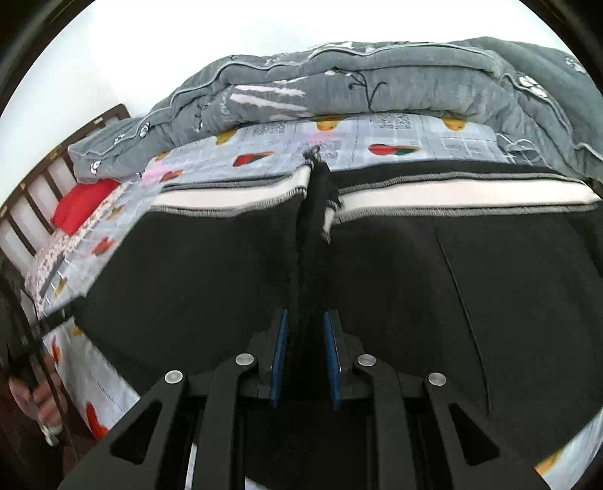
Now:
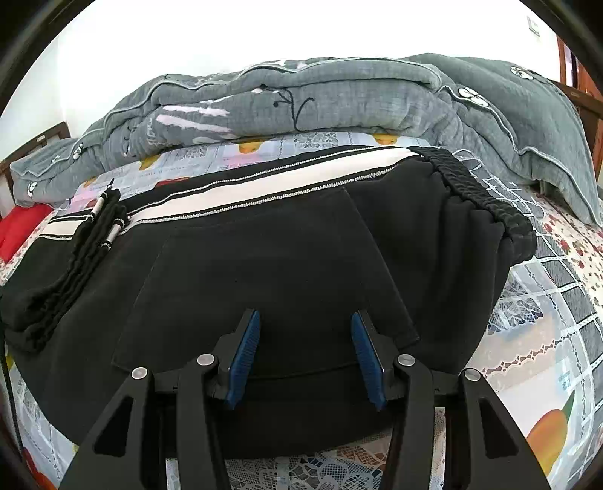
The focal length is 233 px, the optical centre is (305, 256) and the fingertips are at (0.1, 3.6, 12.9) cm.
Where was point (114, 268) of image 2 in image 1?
[211, 243]
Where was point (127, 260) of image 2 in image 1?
[224, 239]
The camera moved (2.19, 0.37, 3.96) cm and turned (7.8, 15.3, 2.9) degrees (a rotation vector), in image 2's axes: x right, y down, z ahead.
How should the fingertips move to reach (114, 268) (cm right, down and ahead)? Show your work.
Match in image 1: (211, 243)
Lens distortion: too large to triangulate
Estimated depth ≈ 15.4 cm
Right of the camera ≈ -16.9 cm
Down from the camera ≈ 1.0 cm
Offset = (right, down, depth) - fingertips = (-16.9, 1.0, 15.4) - (0.1, 3.6, 12.9) = (-17.0, -2.6, 2.5) cm
Would the fingertips close on that exact spot? no
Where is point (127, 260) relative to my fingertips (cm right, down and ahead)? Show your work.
Match in image 1: (224, 239)
Lens distortion: too large to triangulate
Estimated depth ≈ 16.1 cm
Right of the camera ≈ -15.7 cm
Down from the camera ≈ 0.3 cm
Offset = (right, down, depth) - fingertips = (-15.7, 0.3, 16.1) - (0.1, 3.6, 12.9) = (-15.8, -3.3, 3.2) cm
Would the fingertips close on that exact spot? no
